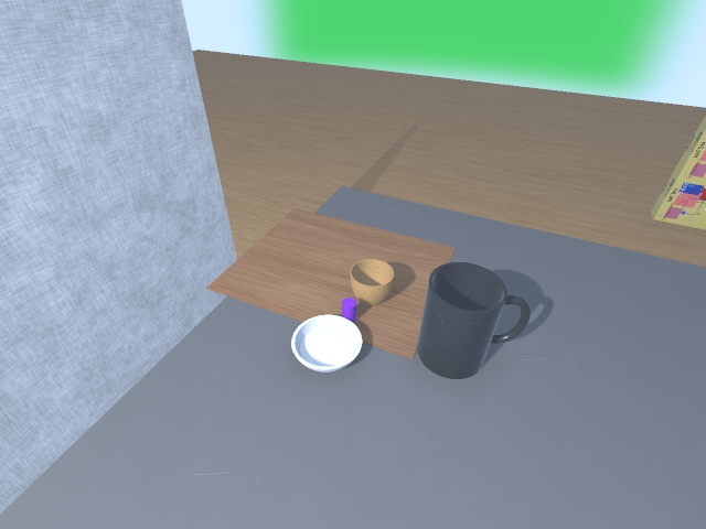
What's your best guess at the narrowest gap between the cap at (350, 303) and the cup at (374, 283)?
about 0.017m
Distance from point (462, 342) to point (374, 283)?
about 0.180m
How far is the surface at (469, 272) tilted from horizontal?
about 90 degrees
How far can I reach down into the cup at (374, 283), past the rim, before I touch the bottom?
about 0.039m
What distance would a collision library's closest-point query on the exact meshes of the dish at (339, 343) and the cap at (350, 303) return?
about 0.005m
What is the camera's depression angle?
about 38 degrees
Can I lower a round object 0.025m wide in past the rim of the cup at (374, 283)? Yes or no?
yes
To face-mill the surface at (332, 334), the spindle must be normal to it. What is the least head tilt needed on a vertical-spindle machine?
about 0 degrees
